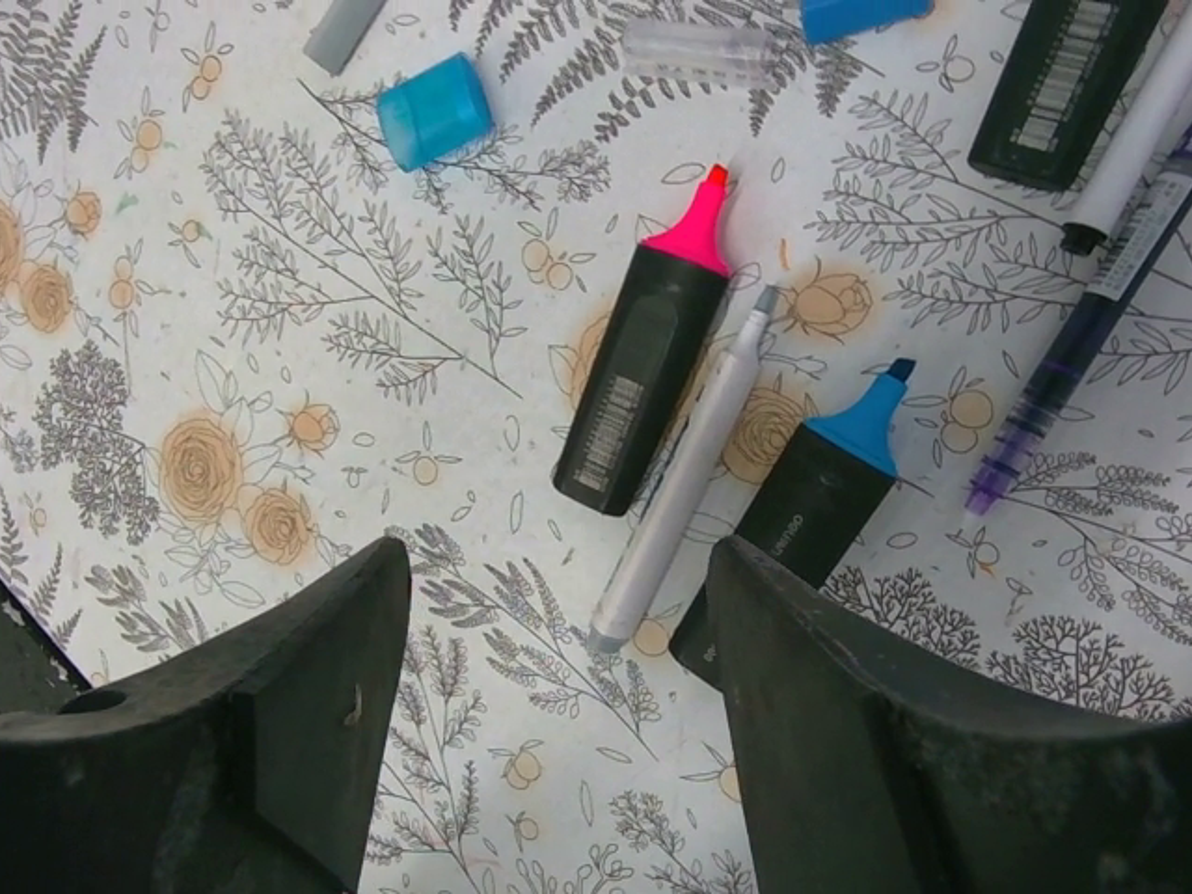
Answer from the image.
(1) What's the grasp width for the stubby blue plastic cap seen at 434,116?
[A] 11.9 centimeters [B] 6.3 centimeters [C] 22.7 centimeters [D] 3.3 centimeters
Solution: D
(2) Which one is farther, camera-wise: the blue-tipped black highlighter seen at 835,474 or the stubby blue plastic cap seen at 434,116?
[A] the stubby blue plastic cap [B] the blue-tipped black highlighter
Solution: A
